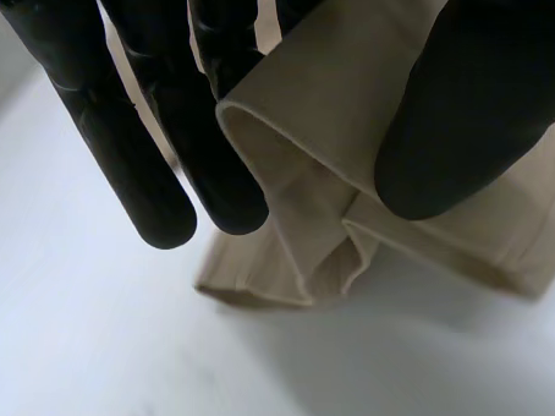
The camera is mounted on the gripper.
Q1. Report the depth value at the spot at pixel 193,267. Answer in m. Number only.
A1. 0.288

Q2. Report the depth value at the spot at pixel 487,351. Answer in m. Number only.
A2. 0.184

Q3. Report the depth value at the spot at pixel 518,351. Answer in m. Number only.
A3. 0.181

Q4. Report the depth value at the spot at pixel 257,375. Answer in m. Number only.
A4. 0.226

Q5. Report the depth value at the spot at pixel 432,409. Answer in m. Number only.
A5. 0.180

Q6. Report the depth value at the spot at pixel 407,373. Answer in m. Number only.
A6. 0.191

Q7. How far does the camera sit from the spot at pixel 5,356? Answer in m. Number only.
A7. 0.343

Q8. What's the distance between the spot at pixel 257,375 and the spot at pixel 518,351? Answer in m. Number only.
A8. 0.116

